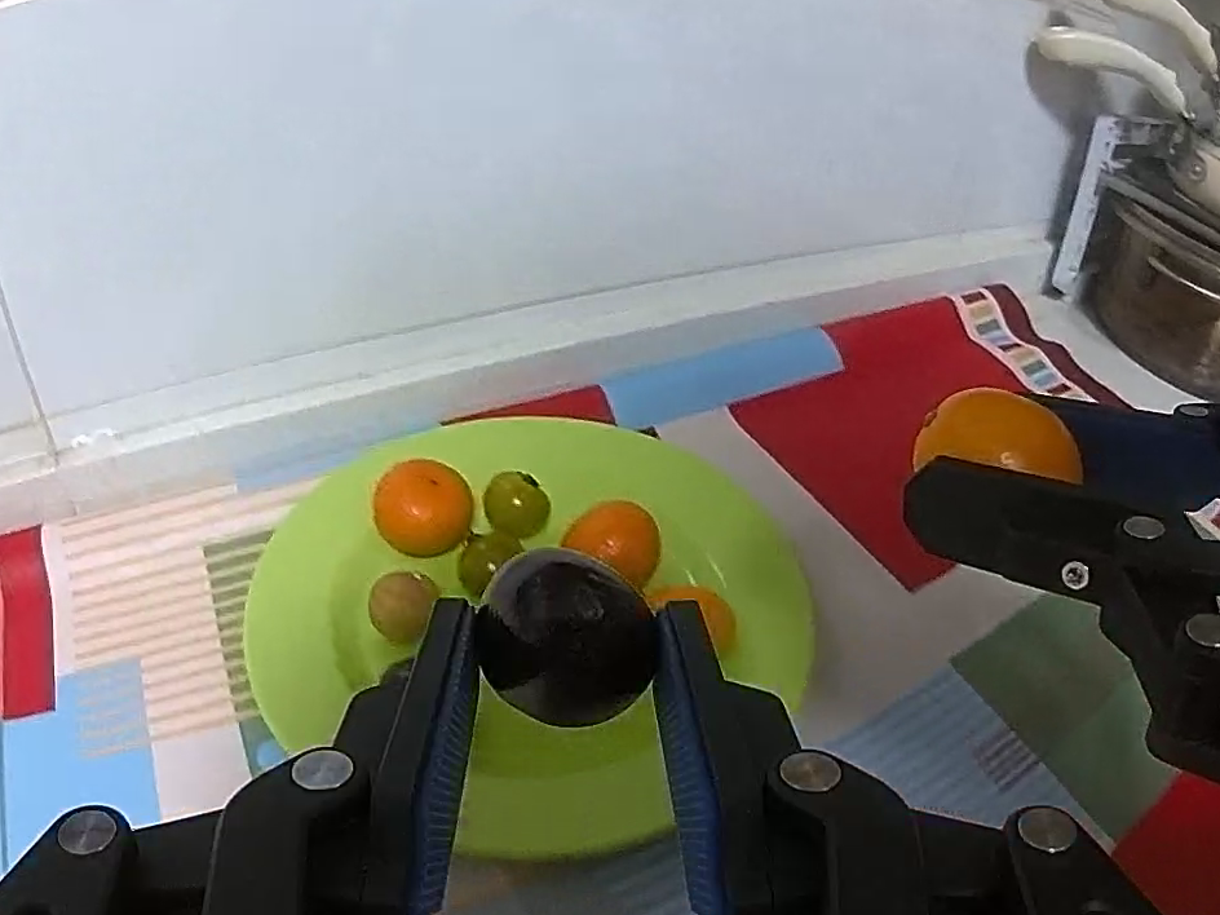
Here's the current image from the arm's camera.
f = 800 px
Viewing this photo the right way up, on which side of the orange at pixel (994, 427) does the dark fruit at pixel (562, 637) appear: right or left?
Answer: left
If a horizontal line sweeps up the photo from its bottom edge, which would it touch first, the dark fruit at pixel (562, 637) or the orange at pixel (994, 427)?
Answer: the dark fruit
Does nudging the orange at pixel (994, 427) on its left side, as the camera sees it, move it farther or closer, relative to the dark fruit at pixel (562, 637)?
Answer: farther
